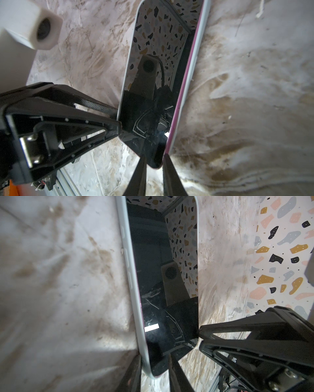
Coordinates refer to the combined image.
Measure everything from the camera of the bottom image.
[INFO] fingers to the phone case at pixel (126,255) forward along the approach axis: 1.9 centimetres
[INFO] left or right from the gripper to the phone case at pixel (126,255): left
